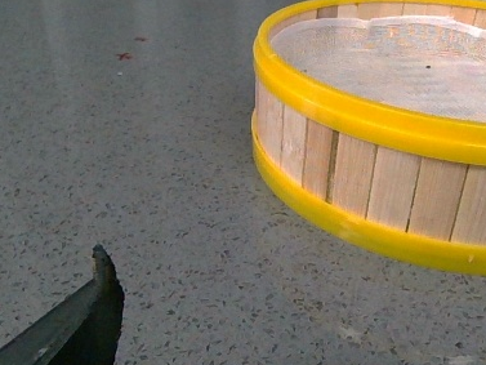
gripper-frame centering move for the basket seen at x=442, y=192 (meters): right: 0.053, down: 0.035
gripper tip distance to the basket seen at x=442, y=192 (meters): 0.113
